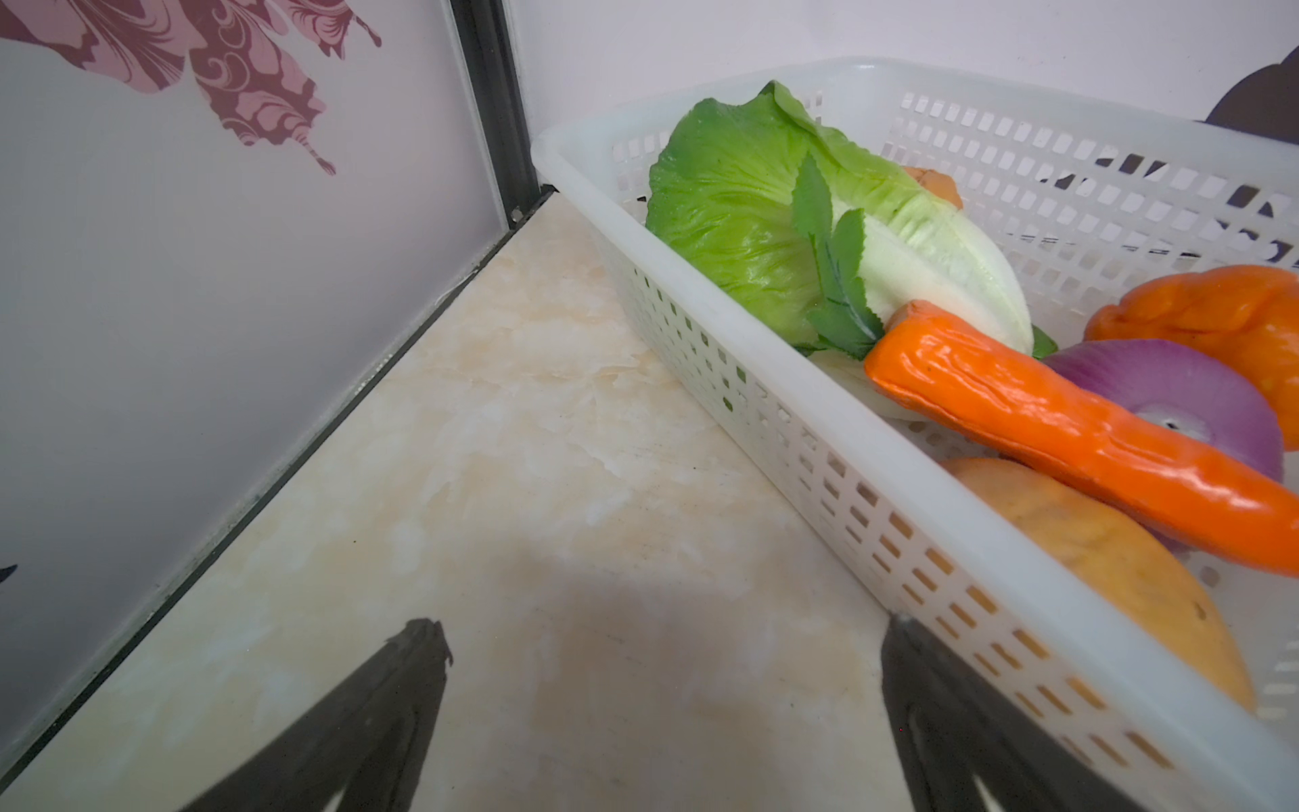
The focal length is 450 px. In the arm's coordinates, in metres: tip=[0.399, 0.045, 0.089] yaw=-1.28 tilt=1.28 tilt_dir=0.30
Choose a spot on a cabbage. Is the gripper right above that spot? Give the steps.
Cabbage: pixel (814, 277)
Going straight down, the gripper lands at: (660, 739)
Offset right in the picture ≈ 0.061 m
Offset up in the picture ≈ 0.115 m
Picture right, in the arm's axes = (cos(yaw), sin(yaw)) = (cos(-1.28), sin(-1.28)) = (0.287, -0.958)
Picture up, in the arm's axes = (-sin(yaw), cos(yaw)) = (0.958, 0.287)
Move = offset right * picture right + offset up * picture up = 0.061 * (0.287, -0.958) + 0.115 * (0.958, 0.287) = (0.128, -0.025) m
Target = tip + move = (0.399, 0.045) + (0.128, -0.025) = (0.527, 0.020) m
Distance to move = sqrt(0.128^2 + (-0.025)^2) = 0.130 m
Lined up (within 0.02 m)? 0.130 >= 0.02, so no
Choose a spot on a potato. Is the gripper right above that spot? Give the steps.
Potato: pixel (1089, 536)
Going straight down, the gripper lands at: (660, 739)
Offset right in the picture ≈ 0.115 m
Offset up in the picture ≈ 0.026 m
Picture right, in the arm's axes = (cos(yaw), sin(yaw)) = (cos(-1.28), sin(-1.28)) = (0.287, -0.958)
Picture up, in the arm's axes = (-sin(yaw), cos(yaw)) = (0.958, 0.287)
Move = offset right * picture right + offset up * picture up = 0.115 * (0.287, -0.958) + 0.026 * (0.958, 0.287) = (0.058, -0.103) m
Target = tip + move = (0.399, 0.045) + (0.058, -0.103) = (0.457, -0.058) m
Distance to move = sqrt(0.058^2 + (-0.103)^2) = 0.118 m
Lined up (within 0.02 m)? 0.118 >= 0.02, so no
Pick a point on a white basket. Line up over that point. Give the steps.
White basket: pixel (1093, 224)
Going straight down, the gripper lands at: (660, 739)
Offset right in the picture ≈ 0.224 m
Offset up in the picture ≈ 0.184 m
Picture right, in the arm's axes = (cos(yaw), sin(yaw)) = (cos(-1.28), sin(-1.28)) = (0.287, -0.958)
Picture up, in the arm's axes = (-sin(yaw), cos(yaw)) = (0.958, 0.287)
Move = offset right * picture right + offset up * picture up = 0.224 * (0.287, -0.958) + 0.184 * (0.958, 0.287) = (0.241, -0.162) m
Target = tip + move = (0.399, 0.045) + (0.241, -0.162) = (0.640, -0.117) m
Distance to move = sqrt(0.241^2 + (-0.162)^2) = 0.290 m
Already lined up (within 0.02 m)? 0.290 >= 0.02, so no
